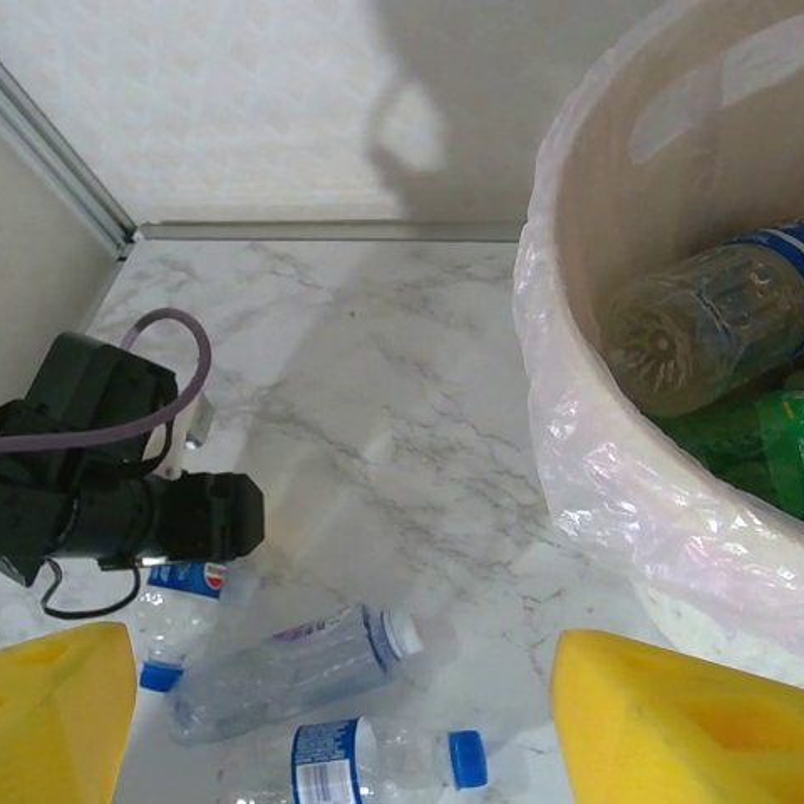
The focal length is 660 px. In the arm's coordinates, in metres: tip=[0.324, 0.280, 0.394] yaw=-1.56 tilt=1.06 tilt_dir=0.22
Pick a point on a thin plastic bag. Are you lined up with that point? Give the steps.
Thin plastic bag: at (726, 121)
Where the gripper would land if lowered vertically: (566, 802)
Offset right in the image ≈ 0.130 m
Offset up in the image ≈ 0.244 m
Image right, in the arm's axes = (cos(yaw), sin(yaw)) = (cos(-1.56), sin(-1.56)) = (0.011, -1.000)
Image up, in the arm's axes = (-sin(yaw), cos(yaw)) = (1.000, 0.011)
Move = offset right × image right + offset up × image up = 0.130 × (0.011, -1.000) + 0.244 × (1.000, 0.011) = (0.245, -0.127) m
New position = tip + move = (0.324, 0.280) + (0.245, -0.127) = (0.569, 0.153) m
Length of the move = √(0.245² + (-0.127)²) = 0.276 m
Lined up (within 0.02 m)? 0.276 ≥ 0.02, so no
